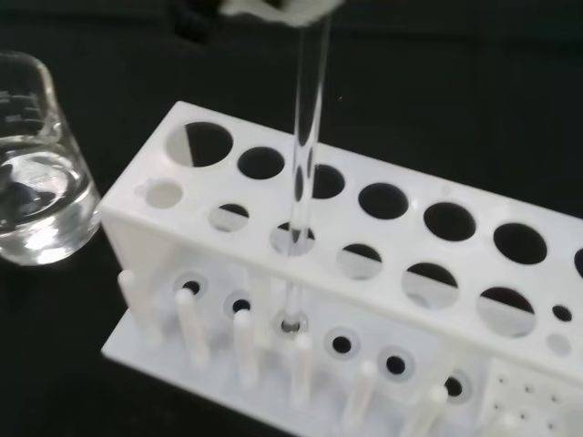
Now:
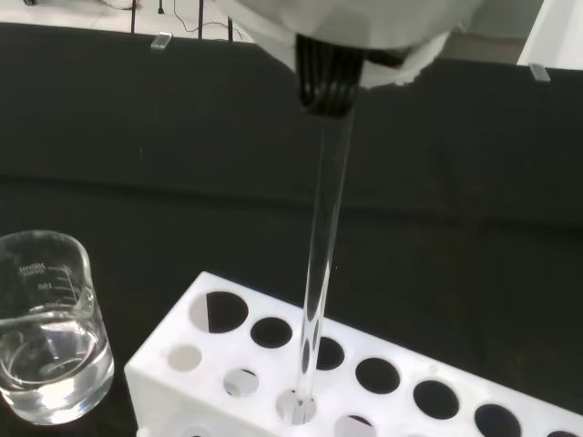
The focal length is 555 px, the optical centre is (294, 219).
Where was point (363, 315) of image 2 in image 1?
[368, 147]
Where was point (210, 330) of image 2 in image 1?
[193, 165]
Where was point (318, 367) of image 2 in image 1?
[315, 196]
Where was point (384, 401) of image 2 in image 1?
[392, 227]
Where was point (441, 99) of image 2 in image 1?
out of view
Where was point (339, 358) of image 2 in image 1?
[339, 185]
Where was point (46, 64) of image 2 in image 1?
out of view
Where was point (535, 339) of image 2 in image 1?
[558, 160]
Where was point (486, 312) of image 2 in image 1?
[505, 135]
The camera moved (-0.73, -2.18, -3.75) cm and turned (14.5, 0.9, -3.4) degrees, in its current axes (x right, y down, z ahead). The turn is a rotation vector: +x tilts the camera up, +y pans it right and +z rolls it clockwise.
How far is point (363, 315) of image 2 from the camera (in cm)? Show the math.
In image 1: (368, 147)
Lens distortion: small
Corrected for the turn = (368, 147) rotated by (-14.5, -0.9, 3.4) degrees = (359, 292)
Shift in y = 292 - 315 = -23 px
Pixels from centre = 292 - 219 = 73 px
Depth = (focal length · move down - pixels from centre · move ahead) / shift = (555 · (-2.18) - 73 · (-3.75)) / (-23) = (-1209.9 - (-273.75)) / (-23) = -936.15 / (-23) = 40.7 cm
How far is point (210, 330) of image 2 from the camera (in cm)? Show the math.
In image 1: (193, 165)
Lens distortion: small
Corrected for the turn = (193, 165) rotated by (-14.5, -0.9, 3.4) degrees = (182, 300)
Shift in y = 300 - 330 = -30 px
Pixels from centre = 300 - 219 = 81 px
Depth = (focal length · move down - pixels from centre · move ahead) / shift = (555 · (-2.18) - 81 · (-3.75)) / (-30) = (-1209.9 - (-303.75)) / (-30) = -906.15 / (-30) = 30.2 cm
